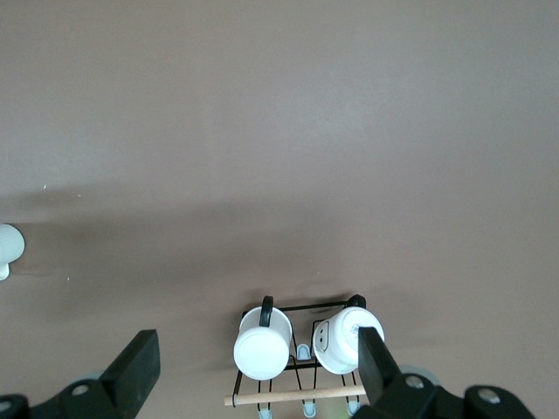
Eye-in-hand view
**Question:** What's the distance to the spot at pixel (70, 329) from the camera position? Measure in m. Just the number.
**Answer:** 0.681

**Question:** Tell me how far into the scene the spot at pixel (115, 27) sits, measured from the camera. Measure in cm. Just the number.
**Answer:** 58.4

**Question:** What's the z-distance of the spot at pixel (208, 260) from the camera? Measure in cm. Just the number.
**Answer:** 65.0

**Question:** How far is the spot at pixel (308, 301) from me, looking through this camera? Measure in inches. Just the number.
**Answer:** 25.9

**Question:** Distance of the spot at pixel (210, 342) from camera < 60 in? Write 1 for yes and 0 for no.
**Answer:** 1

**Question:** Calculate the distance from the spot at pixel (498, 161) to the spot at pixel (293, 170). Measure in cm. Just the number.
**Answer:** 37.1

